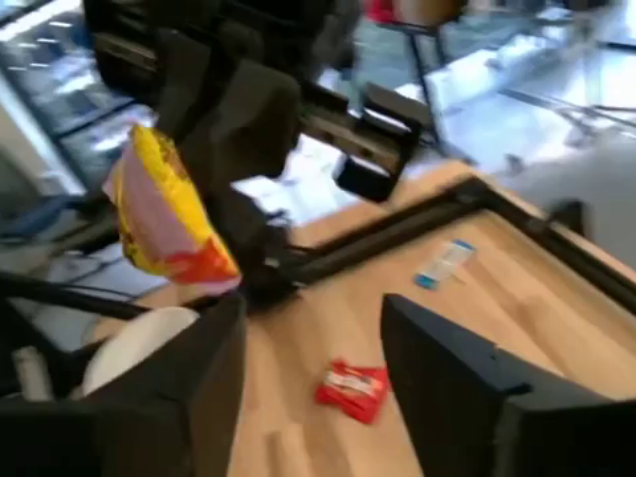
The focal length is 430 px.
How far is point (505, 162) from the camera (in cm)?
223.2
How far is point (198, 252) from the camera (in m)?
0.135
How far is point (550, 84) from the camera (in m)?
2.706
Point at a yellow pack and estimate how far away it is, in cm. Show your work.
Location: (166, 204)
Edge pixels: (123, 151), (194, 285)
Size in pixels = sqrt((194 - 123)**2 + (285 - 151)**2) = 152 px
Physical size ~ 4.8 cm
Distance from the camera = focal length * physical size / size in pixels = 430 * 4.8 / 152 = 13.6 cm
